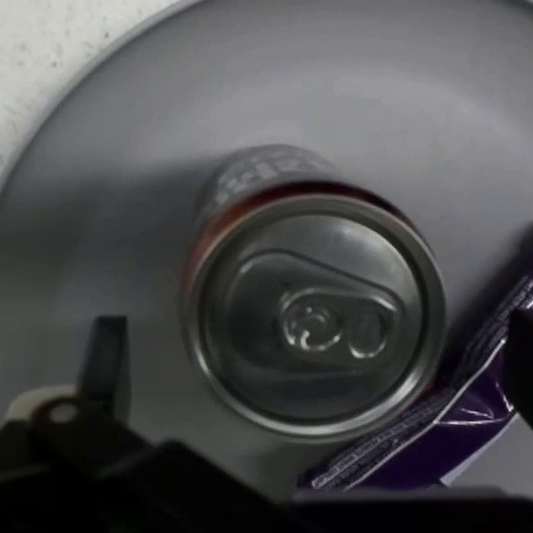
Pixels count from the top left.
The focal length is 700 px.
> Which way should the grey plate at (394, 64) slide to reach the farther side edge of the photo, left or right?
left
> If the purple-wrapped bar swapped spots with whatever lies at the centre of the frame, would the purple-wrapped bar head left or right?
left
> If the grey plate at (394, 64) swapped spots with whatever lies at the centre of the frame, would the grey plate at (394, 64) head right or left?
left
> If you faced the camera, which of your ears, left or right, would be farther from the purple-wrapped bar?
right
